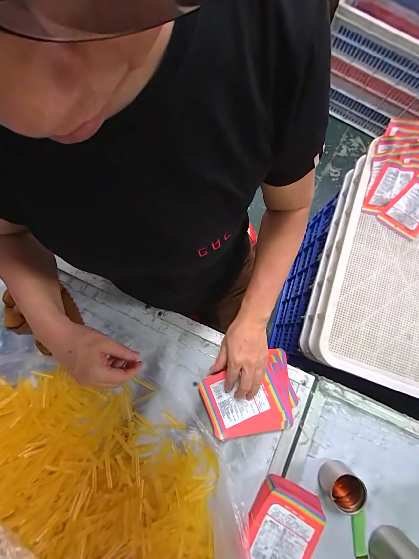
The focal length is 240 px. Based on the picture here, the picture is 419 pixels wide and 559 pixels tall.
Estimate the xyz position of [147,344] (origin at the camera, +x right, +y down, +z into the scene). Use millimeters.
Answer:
(-129, 136, 484)

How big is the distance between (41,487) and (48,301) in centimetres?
33.0

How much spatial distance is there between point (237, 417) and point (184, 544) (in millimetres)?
209

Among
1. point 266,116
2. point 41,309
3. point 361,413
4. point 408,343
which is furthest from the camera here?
point 408,343

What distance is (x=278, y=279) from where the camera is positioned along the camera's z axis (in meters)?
0.422

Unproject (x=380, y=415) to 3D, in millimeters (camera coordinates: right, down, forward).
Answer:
(341, 273, 456)

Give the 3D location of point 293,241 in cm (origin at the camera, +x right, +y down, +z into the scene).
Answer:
(14.3, -6.3, 40.7)

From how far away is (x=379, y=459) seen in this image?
17.14 inches

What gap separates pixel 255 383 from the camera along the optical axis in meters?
0.406

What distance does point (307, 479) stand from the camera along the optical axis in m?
0.426

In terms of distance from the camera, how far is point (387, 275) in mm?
623

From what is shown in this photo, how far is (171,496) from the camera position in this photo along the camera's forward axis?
0.402m

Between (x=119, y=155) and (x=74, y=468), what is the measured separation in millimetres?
572

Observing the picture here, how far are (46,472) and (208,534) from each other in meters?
0.305

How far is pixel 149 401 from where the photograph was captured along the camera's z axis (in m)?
0.451

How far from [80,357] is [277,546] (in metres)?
0.456

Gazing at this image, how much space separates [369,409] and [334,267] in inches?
12.84

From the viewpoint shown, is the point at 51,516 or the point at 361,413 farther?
the point at 361,413

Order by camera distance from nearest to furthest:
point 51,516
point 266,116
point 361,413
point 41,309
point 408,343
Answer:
point 266,116
point 41,309
point 51,516
point 361,413
point 408,343

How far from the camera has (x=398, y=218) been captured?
0.638 m

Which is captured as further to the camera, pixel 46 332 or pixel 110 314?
pixel 110 314

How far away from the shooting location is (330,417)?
0.457 meters

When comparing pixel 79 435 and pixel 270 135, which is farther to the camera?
pixel 79 435
